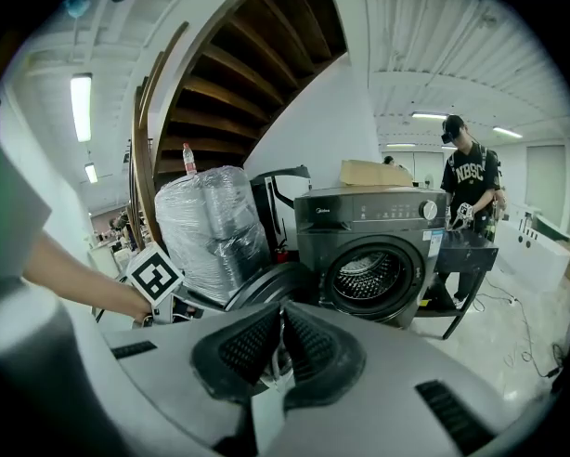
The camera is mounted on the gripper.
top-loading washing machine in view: No.
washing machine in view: Yes.
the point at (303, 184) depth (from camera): 133 centimeters.
